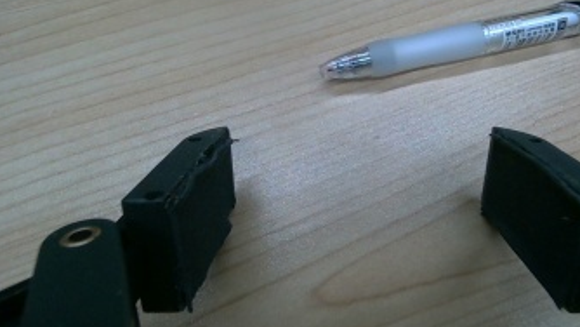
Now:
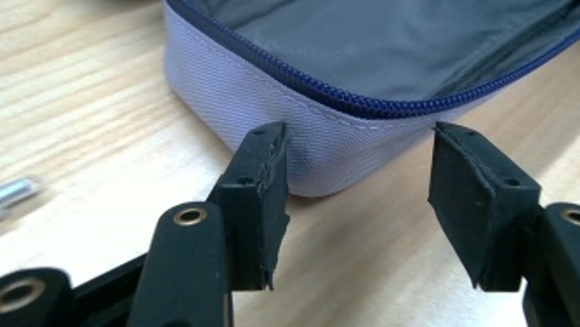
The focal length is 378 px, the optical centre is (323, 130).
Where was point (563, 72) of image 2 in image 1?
out of view
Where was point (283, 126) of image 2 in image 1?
on the gripper
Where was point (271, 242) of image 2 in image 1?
on the gripper
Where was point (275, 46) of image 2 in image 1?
out of view
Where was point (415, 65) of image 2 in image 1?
out of view
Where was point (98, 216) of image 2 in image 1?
out of view
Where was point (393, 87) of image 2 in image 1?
out of view
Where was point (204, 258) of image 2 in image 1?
on the gripper
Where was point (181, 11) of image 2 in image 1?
out of view
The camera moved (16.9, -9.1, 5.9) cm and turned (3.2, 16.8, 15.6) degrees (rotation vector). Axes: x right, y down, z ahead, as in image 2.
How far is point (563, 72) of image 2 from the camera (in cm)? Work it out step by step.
Match in image 1: out of view, so can't triangulate
Depth by eye: about 18.1 cm
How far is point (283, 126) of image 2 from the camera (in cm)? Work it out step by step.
Match in image 1: it moves with the camera, so can't triangulate
Depth by eye: about 9.2 cm
